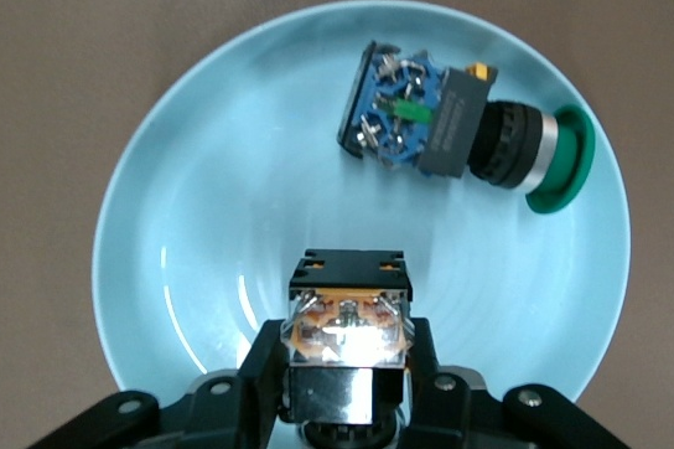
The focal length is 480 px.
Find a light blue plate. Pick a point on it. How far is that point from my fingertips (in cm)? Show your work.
Where the fingertips would meet: at (346, 345), depth ~ 16.4 cm
Light blue plate: at (233, 180), depth ~ 16.6 cm
Forward = object depth - fingertip depth = 16.6 - 16.4 = 0.2 cm
Right of the fingertips ~ -3.9 cm
Down from the fingertips ~ -5.7 cm
Total distance = sqrt(forward**2 + right**2 + down**2) = sqrt(0.2**2 + (-3.9)**2 + (-5.7)**2) = 6.9 cm
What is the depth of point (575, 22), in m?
0.179
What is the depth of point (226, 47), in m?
0.141
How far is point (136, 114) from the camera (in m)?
0.161
